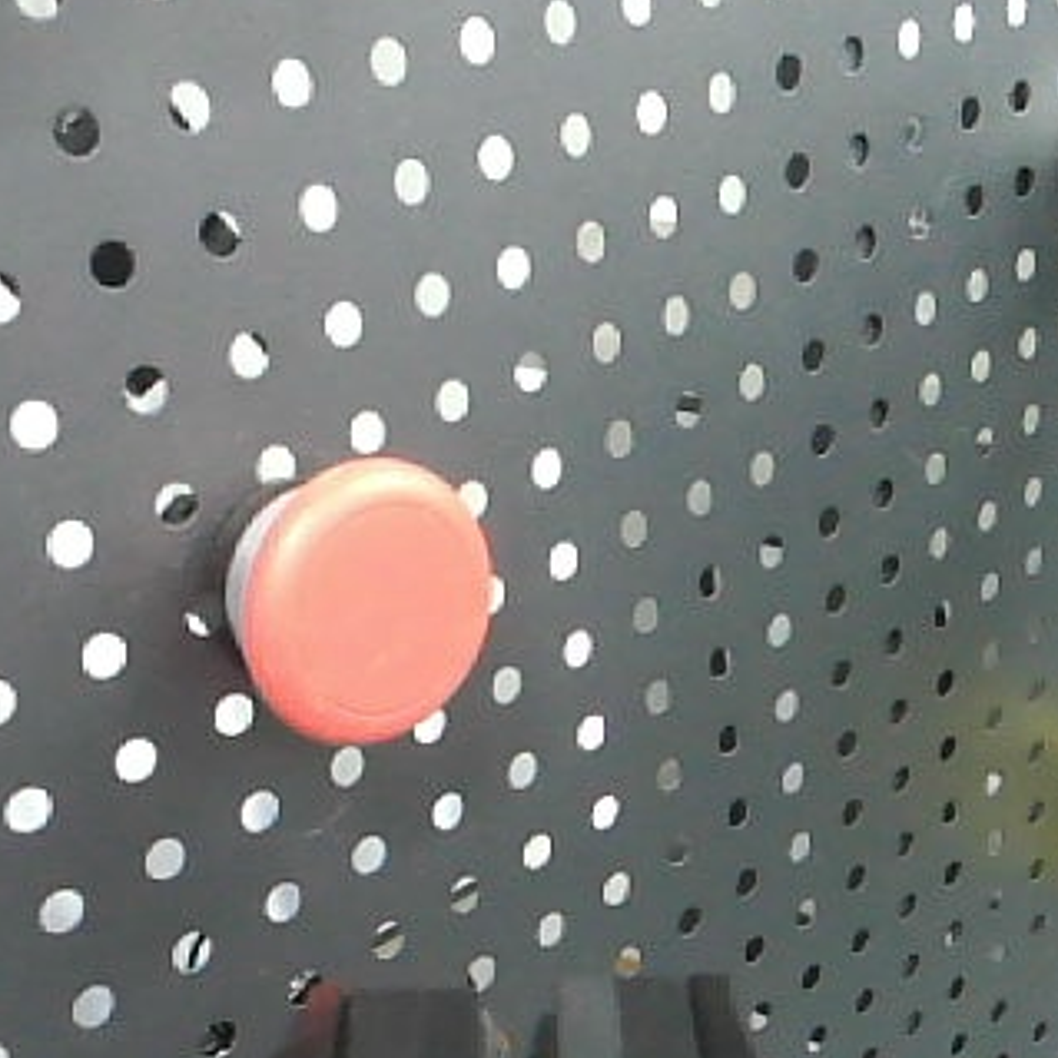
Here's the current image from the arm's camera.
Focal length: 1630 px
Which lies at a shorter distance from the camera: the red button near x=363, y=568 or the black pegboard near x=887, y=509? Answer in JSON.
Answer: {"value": "red button"}
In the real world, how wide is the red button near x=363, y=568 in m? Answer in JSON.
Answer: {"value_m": 0.038}
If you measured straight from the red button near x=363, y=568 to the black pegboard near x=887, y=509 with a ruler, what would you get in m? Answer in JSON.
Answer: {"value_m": 0.144}
